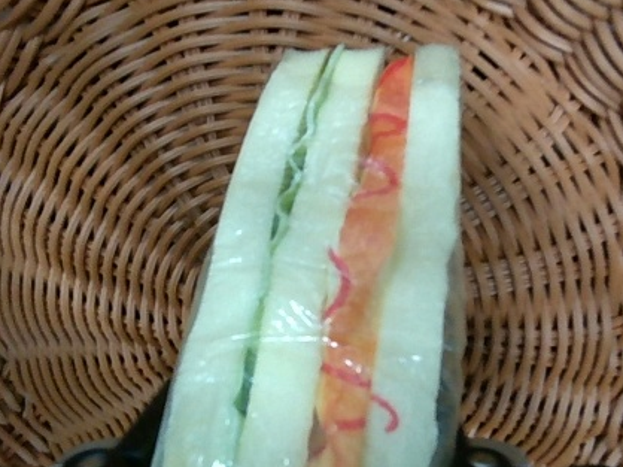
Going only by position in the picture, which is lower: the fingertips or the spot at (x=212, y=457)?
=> the spot at (x=212, y=457)
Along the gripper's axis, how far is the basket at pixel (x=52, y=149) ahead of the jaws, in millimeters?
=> about 32 mm
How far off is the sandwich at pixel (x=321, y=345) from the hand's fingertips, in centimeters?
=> about 6.5 cm
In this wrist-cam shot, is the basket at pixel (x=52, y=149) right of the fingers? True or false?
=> false
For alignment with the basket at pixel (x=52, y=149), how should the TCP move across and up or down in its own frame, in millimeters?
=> left: 83 mm, then up: 69 mm
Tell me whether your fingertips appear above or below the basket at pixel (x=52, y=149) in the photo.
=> below
